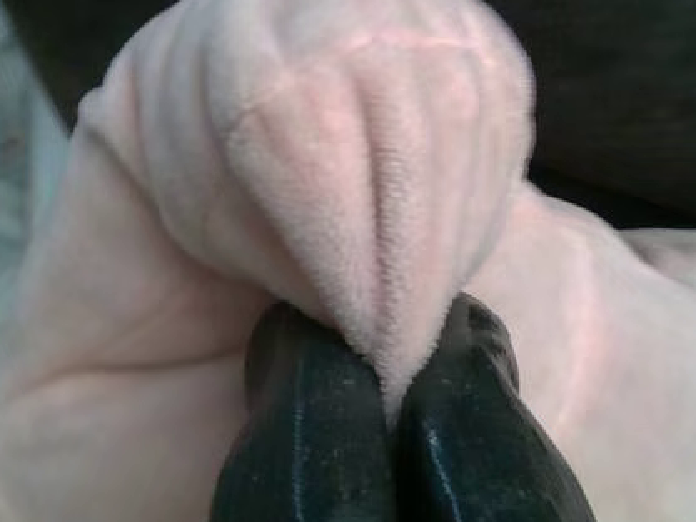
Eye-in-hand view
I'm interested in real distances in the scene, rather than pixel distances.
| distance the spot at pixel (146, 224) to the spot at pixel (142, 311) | 17 millimeters. |
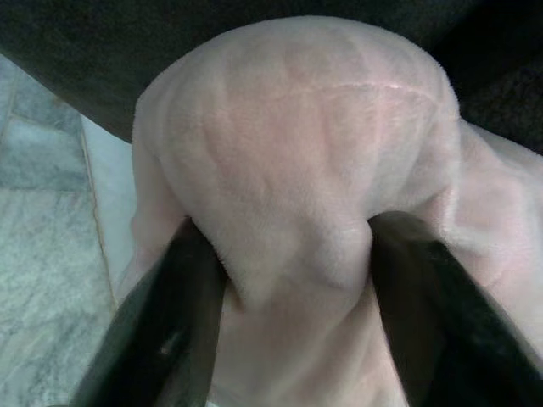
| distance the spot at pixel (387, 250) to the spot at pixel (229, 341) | 49 millimeters. |
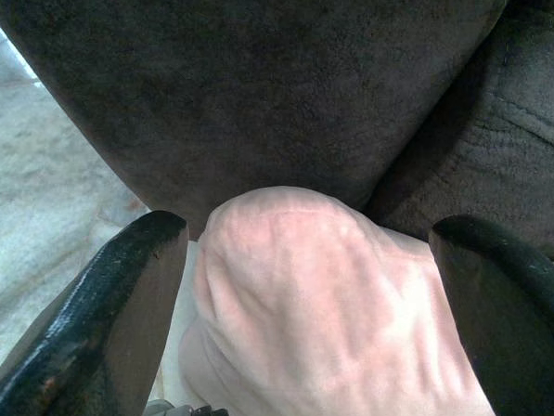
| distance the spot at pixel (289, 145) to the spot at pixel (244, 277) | 74 millimeters. |
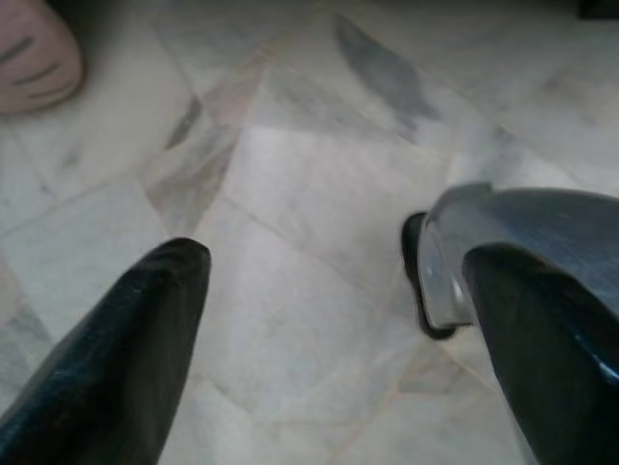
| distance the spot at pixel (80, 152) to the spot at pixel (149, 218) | 175 millimeters. |
